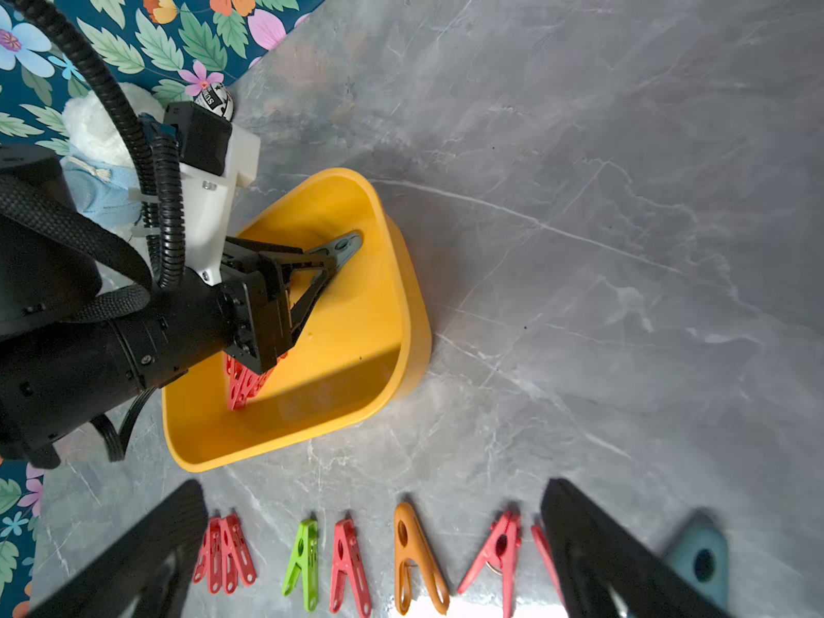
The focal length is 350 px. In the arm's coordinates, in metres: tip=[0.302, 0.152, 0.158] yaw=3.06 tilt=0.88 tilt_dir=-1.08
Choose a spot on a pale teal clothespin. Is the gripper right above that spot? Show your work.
Pale teal clothespin: pixel (341, 249)
Where the gripper would land: (497, 441)
Offset right in the image ≈ -0.112 m
Offset up in the image ≈ 0.138 m
Image right, in the arm's axes = (cos(yaw), sin(yaw)) = (cos(3.06), sin(3.06)) = (-0.997, 0.082)
Image up, in the arm's axes = (-sin(yaw), cos(yaw)) = (-0.082, -0.997)
Move = offset right * image right + offset up * image up = -0.112 * (-0.997, 0.082) + 0.138 * (-0.082, -0.997) = (0.100, -0.147) m
Goal = tip + move = (0.302, 0.152) + (0.100, -0.147) = (0.402, 0.005) m
Length of the move = sqrt(0.100^2 + (-0.147)^2) = 0.178 m
Lined up (within 0.02 m)? 0.178 >= 0.02, so no
